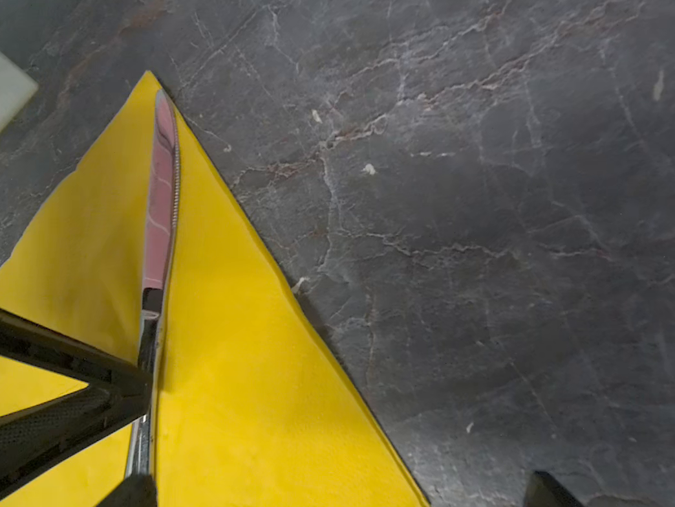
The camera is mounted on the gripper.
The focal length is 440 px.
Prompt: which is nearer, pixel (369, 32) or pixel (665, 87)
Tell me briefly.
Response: Comparing how far pixel (369, 32) and pixel (665, 87) are from the camera, the nearer is pixel (665, 87).

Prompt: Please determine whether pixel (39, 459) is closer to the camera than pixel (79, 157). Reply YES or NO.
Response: YES.

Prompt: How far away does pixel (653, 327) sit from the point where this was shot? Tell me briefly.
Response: The depth of pixel (653, 327) is 117 millimeters.

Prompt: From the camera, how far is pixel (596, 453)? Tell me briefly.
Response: Measured from the camera, pixel (596, 453) is 120 millimeters away.

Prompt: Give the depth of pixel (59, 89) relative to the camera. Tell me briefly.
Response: The camera is separated from pixel (59, 89) by 227 millimeters.

